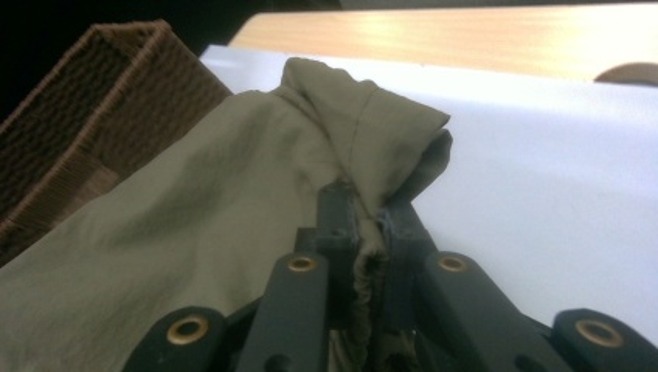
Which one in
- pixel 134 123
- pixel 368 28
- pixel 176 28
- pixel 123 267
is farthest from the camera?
pixel 176 28

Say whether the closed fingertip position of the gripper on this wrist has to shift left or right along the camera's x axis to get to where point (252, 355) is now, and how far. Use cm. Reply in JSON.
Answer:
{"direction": "left", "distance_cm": 2.0}

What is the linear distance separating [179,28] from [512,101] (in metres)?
1.311

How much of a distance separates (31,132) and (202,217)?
1.613 ft

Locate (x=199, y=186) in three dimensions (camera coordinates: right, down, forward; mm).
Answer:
(-64, 0, 168)

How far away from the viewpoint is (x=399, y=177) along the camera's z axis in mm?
88

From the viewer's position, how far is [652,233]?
17.7 cm

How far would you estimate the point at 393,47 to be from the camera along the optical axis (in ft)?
1.226

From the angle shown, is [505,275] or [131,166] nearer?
[505,275]

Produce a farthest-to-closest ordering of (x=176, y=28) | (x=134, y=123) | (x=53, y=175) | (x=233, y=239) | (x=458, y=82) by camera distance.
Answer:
(x=176, y=28) → (x=134, y=123) → (x=53, y=175) → (x=458, y=82) → (x=233, y=239)

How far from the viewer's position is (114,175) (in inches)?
13.61

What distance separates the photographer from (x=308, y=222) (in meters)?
0.118

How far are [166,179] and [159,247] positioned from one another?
0.035m

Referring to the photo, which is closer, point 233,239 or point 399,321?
point 399,321

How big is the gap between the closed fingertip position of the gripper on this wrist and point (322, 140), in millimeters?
25

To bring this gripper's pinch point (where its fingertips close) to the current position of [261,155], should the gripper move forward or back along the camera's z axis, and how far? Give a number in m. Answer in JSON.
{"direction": "forward", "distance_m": 0.041}

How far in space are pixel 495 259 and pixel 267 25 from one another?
1.628 ft

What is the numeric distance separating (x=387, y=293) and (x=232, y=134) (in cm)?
10.8

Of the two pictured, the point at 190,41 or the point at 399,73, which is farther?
the point at 190,41

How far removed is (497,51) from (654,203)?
18.1cm

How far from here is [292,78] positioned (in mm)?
137

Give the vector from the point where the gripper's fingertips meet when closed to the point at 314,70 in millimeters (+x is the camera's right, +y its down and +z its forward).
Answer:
(-14, -49, 12)

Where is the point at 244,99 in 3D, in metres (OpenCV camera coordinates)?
(-0.039, -0.040, 0.156)

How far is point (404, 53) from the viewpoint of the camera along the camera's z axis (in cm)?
36.1

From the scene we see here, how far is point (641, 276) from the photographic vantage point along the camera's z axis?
171mm

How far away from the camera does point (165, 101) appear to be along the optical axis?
359 mm

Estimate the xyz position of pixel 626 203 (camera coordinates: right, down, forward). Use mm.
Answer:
(168, 10, 189)
